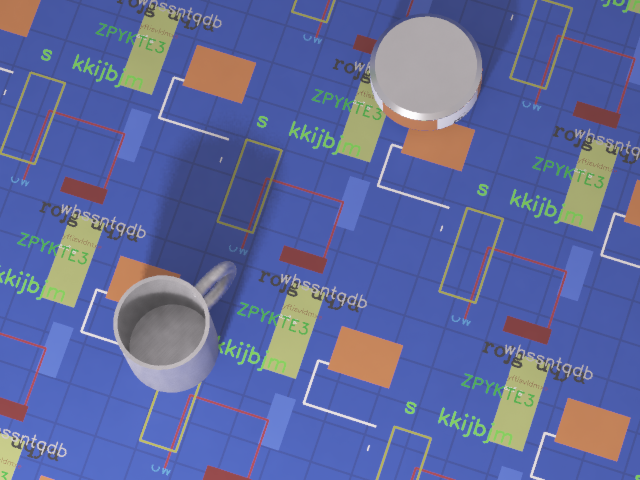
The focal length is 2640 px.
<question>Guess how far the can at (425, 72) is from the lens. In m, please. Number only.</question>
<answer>1.98</answer>
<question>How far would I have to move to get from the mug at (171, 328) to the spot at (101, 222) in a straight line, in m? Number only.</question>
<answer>0.10</answer>
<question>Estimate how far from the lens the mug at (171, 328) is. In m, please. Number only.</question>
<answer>1.97</answer>
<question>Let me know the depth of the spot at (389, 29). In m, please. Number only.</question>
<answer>2.00</answer>
